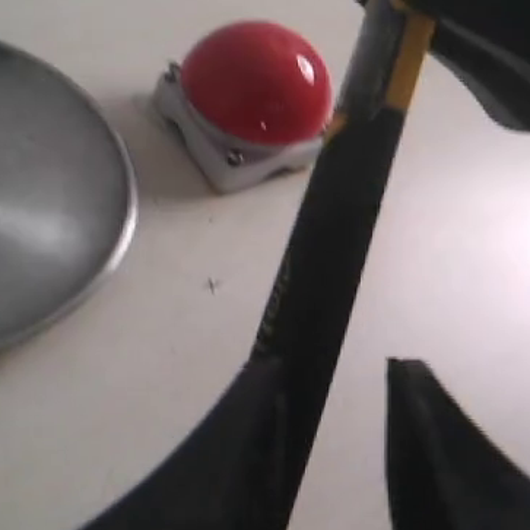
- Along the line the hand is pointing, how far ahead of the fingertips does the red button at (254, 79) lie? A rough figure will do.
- About 0.30 metres
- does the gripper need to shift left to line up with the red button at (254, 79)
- Yes
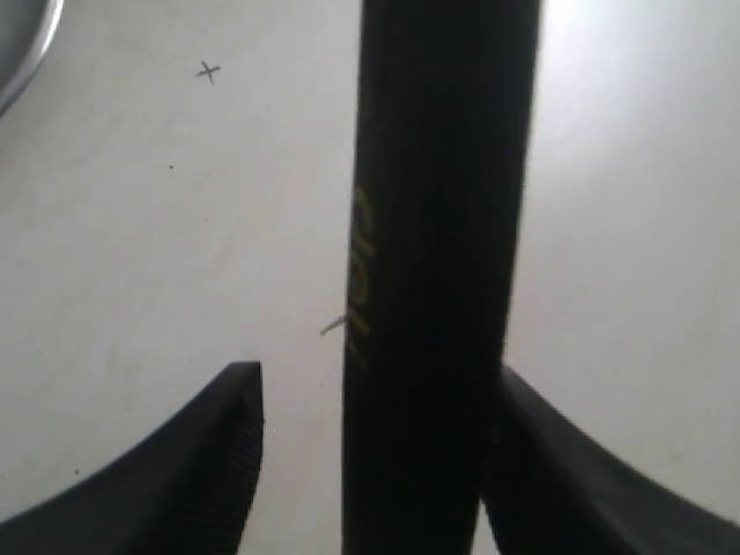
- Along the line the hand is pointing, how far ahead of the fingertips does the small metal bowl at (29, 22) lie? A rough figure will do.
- About 0.10 metres
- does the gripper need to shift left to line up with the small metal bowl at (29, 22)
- Yes
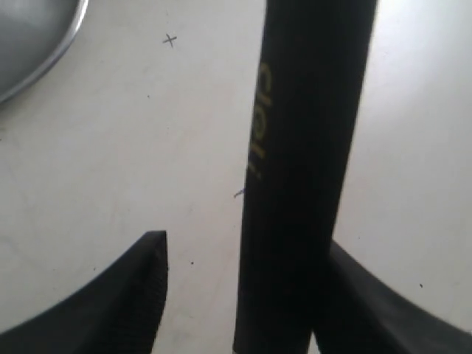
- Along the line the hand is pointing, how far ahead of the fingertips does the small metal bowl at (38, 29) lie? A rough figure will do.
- About 0.11 metres
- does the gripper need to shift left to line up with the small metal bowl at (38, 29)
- Yes
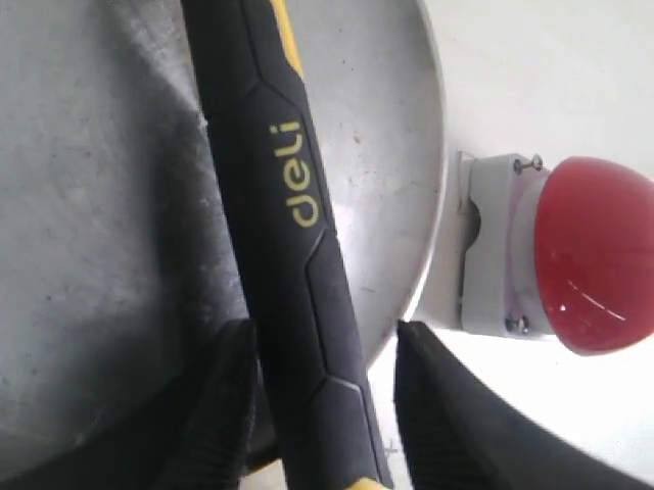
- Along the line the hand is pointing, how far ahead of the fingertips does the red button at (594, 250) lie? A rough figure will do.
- About 0.08 metres
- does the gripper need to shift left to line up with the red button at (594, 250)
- No
